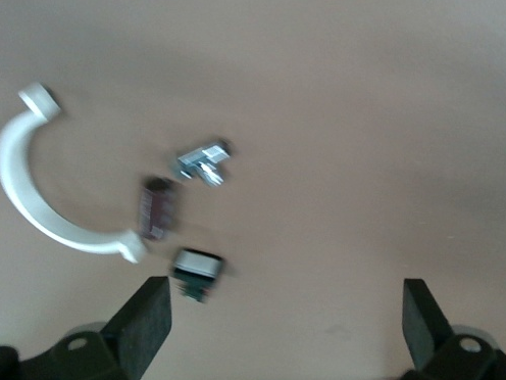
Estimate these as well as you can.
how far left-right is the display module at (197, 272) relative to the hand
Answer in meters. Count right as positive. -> -0.112
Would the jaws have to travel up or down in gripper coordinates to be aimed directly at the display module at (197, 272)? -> down
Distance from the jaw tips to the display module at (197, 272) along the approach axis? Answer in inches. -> 9.9
